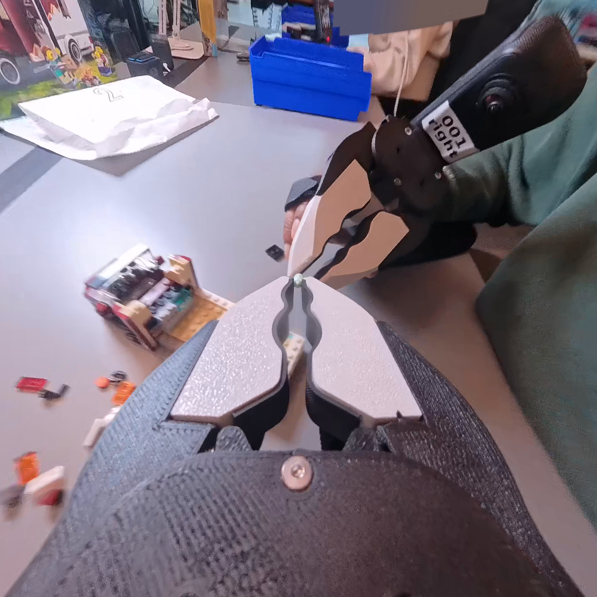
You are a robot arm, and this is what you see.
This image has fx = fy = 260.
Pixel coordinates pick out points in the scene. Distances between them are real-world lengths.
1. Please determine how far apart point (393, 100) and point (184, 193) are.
883 millimeters
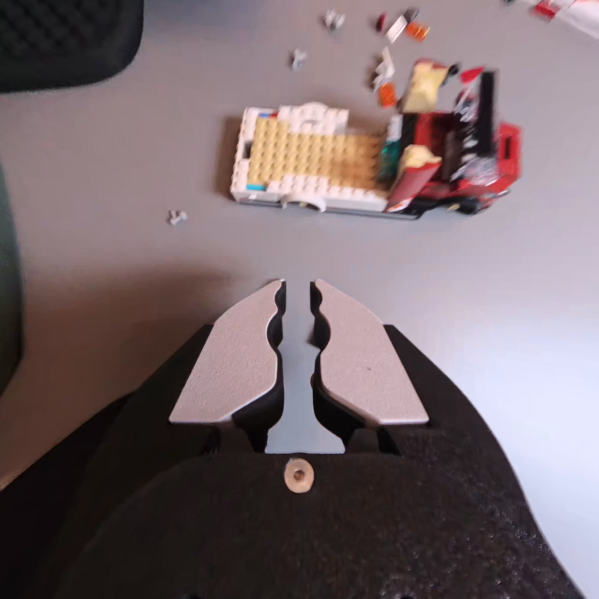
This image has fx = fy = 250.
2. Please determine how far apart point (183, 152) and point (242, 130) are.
58 millimeters
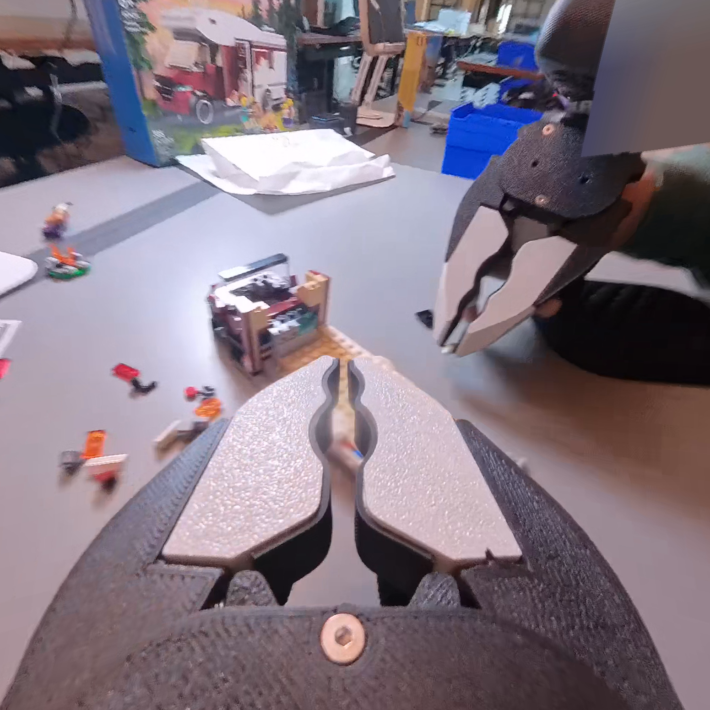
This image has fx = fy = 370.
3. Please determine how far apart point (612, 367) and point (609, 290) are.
102 millimeters
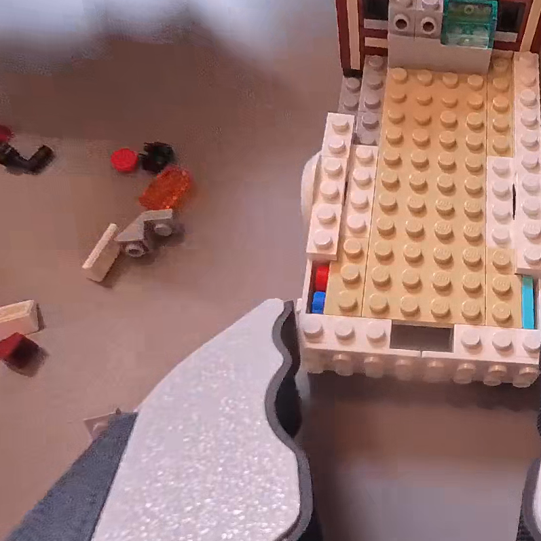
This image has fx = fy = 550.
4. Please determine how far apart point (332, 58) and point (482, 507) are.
166 millimeters
